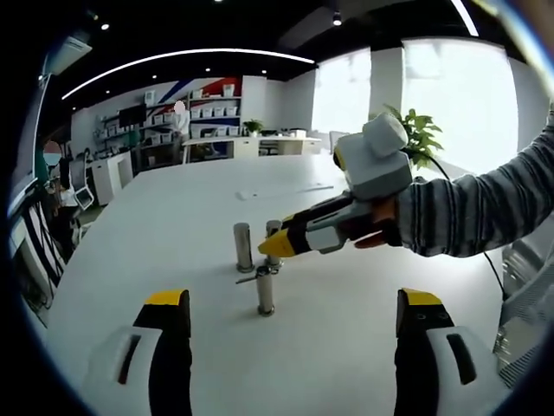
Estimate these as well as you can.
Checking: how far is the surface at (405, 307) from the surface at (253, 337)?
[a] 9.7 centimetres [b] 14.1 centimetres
b
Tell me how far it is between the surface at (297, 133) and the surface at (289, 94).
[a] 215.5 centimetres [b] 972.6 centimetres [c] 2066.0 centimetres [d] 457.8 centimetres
a
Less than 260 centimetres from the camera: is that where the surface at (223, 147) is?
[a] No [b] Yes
a
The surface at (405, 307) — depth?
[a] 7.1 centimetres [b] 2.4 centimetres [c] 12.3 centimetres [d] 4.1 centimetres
a
